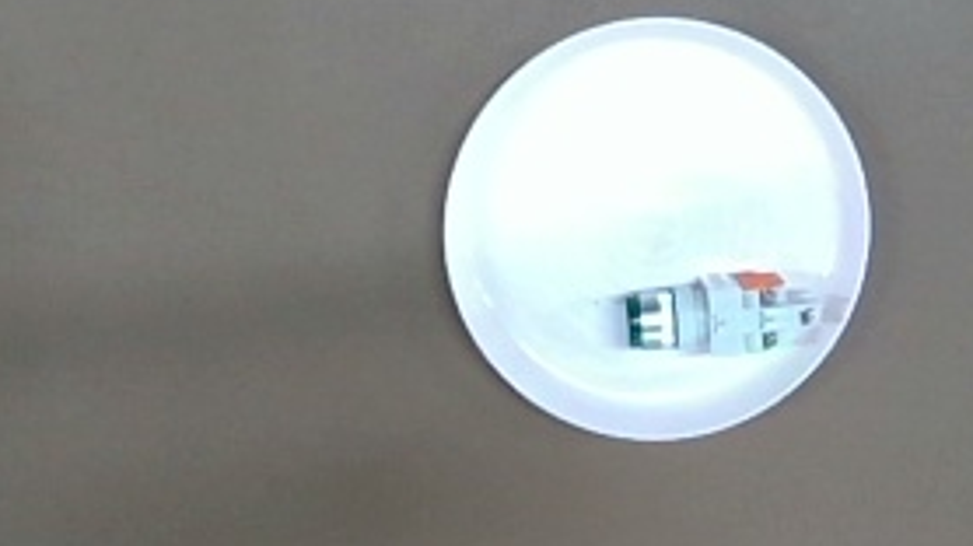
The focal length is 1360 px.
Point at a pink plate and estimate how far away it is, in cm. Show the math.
Pixel: (621, 159)
Opposite edges: (442, 229), (873, 229)
Apparent size = 873 − 442 = 431 px
Real size ≈ 18.8 cm
Depth = focal length × real size / apparent size = 1360 × 18.8 / 431 = 59.3 cm
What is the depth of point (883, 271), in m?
0.606
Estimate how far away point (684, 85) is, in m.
0.590
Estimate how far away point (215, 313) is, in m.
0.613
